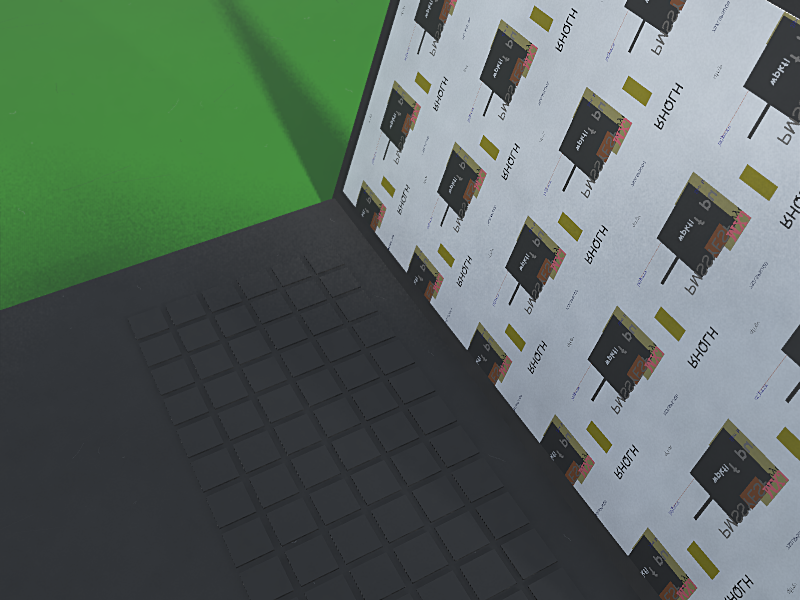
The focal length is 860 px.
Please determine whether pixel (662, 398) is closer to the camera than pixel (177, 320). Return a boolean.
True
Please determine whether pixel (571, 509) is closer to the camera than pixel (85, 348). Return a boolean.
True
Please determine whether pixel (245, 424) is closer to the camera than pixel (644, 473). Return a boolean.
False
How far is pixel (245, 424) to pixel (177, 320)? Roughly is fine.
Pixel (245, 424) and pixel (177, 320) sit about 7 cm from each other.
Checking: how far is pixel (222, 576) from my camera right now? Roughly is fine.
The distance from the camera to pixel (222, 576) is 33 cm.
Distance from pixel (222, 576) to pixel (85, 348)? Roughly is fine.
Going straight from pixel (85, 348) to pixel (222, 576) covers 14 cm.
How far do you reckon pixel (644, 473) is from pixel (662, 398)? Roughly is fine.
The actual distance between pixel (644, 473) and pixel (662, 398) is close to 3 cm.
